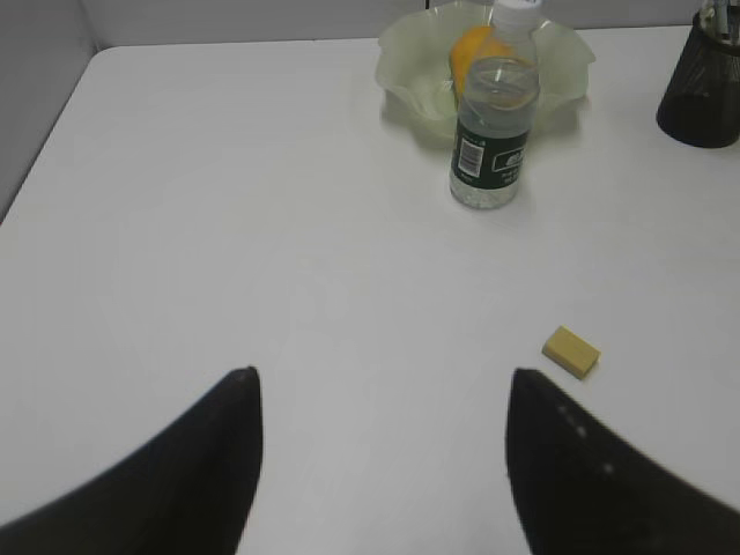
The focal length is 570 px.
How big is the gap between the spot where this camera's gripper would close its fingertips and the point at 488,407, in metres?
0.263

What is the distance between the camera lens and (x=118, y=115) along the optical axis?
58.9 cm

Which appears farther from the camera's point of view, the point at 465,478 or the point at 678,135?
the point at 678,135

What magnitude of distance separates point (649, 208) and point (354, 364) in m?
0.289

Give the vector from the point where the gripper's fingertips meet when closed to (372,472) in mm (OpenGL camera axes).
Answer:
(-1, -92, -219)

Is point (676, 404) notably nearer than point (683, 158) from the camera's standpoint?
Yes

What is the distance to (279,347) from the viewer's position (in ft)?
1.306

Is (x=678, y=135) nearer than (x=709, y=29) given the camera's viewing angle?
No

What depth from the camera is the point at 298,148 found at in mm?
549

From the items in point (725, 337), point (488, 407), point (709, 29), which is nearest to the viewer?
point (488, 407)

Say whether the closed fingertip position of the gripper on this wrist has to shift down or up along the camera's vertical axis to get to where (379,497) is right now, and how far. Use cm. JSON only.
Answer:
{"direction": "down", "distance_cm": 10.3}

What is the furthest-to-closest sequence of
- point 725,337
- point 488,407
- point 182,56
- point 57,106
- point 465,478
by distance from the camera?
point 182,56 → point 57,106 → point 725,337 → point 488,407 → point 465,478

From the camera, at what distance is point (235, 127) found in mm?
573

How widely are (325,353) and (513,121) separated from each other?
218mm

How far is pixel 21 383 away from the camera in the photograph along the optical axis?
38.2 cm

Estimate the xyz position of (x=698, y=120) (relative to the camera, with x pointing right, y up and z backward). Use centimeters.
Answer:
(30.3, 12.6, -52.9)

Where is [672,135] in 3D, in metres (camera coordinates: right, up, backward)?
(0.291, 0.118, -0.553)

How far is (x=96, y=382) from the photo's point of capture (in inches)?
15.04

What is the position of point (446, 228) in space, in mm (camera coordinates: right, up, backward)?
(64, 25, -473)

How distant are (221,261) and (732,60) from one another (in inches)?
17.99

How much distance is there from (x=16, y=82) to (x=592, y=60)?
0.528 meters

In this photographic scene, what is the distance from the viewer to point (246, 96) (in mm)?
610

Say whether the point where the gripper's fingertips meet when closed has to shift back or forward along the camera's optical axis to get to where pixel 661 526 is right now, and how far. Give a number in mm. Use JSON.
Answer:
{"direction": "back", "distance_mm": 54}

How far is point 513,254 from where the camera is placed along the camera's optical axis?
1.484 feet

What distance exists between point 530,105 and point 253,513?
330mm

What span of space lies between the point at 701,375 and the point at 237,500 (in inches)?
14.51

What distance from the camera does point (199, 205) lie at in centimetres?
49.7
